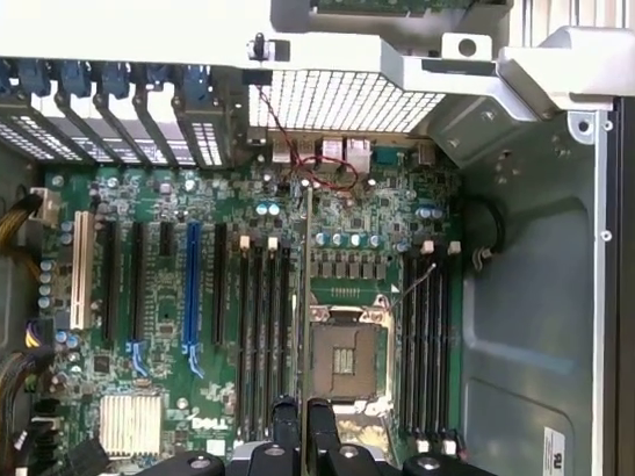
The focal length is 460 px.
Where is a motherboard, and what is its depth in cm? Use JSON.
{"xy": [182, 278], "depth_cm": 34.8}
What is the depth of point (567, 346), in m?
0.233
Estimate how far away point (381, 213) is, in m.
0.354
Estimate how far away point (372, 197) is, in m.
0.354
